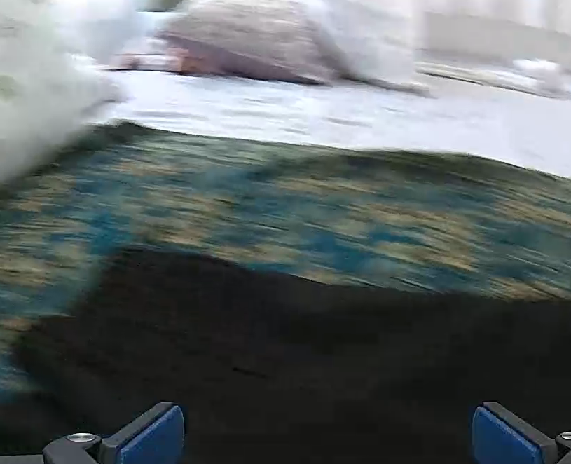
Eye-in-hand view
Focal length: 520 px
1. Please report the distance between the lens and the pale sheet at pixel (544, 127). Give it in centimeters. Use a full sentence.
The camera depth at the pale sheet at pixel (544, 127) is 82.7 cm.
